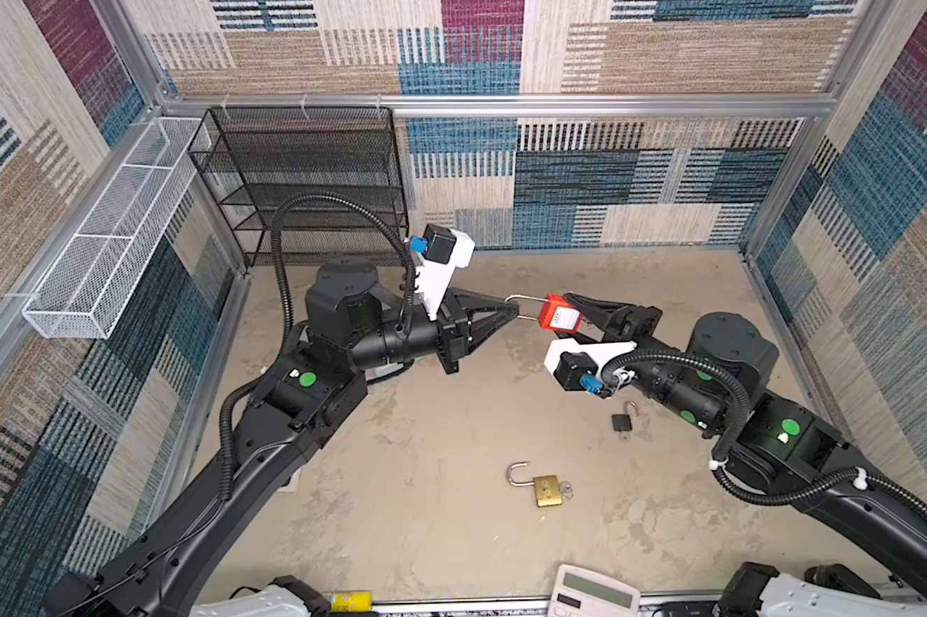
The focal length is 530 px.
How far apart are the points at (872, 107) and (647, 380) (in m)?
0.733
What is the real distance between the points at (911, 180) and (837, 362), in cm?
35.0
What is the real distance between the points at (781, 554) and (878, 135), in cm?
69.6
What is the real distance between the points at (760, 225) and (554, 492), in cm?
79.9
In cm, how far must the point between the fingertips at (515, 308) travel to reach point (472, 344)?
6.7
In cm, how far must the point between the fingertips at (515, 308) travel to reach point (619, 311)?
11.6
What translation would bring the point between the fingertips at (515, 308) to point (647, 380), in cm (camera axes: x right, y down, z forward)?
13.0, 7.3, -6.8
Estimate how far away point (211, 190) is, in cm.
111.6
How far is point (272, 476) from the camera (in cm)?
46.4
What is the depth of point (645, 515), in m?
0.859
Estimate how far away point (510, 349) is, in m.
1.068
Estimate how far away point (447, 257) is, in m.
0.541
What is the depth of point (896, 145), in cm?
84.8
